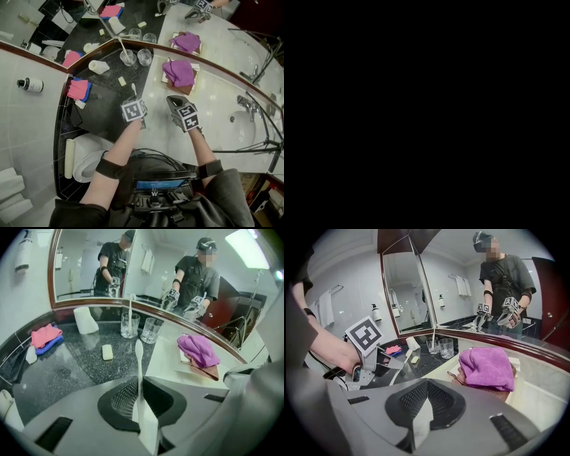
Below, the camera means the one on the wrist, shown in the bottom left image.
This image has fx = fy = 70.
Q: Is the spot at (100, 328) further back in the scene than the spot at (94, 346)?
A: Yep
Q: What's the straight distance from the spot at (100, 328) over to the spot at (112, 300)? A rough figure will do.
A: Just about 6 in.
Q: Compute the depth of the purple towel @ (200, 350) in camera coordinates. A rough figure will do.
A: That's 8 in.
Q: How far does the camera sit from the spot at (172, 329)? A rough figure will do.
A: Looks like 13 in.
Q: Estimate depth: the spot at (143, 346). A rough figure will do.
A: Roughly 11 in from the viewpoint.
